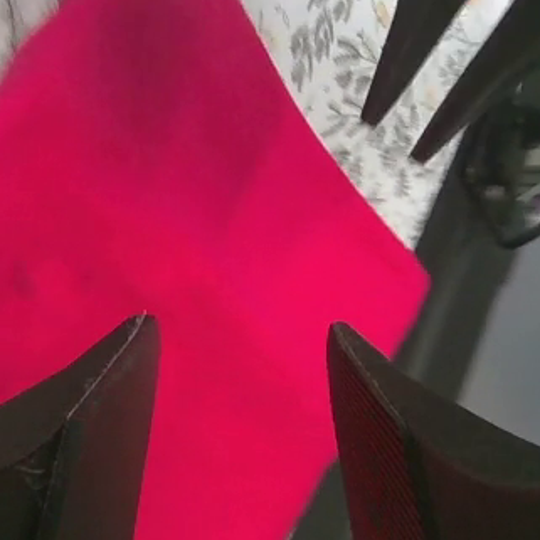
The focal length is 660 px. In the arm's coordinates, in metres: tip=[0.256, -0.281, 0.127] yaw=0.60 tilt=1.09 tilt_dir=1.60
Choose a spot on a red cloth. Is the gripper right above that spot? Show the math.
Red cloth: pixel (142, 170)
Spot straight below the gripper: (45, 302)
Gap right in the picture ≈ 0.034 m
Gap up in the picture ≈ 0.044 m
Picture right, in the arm's axes = (cos(yaw), sin(yaw)) = (cos(0.60), sin(0.60)) = (0.825, 0.565)
Picture up, in the arm's axes = (-sin(yaw), cos(yaw)) = (-0.565, 0.825)
Move = gap right × picture right + gap up × picture up = 0.034 × (0.825, 0.565) + 0.044 × (-0.565, 0.825) = (0.003, 0.056) m
New position = tip + move = (0.256, -0.281) + (0.003, 0.056) = (0.259, -0.225) m
Distance to move = √(0.003² + 0.056²) = 0.056 m
Lined up (within 0.02 m)? 0.056 ≥ 0.02, so no
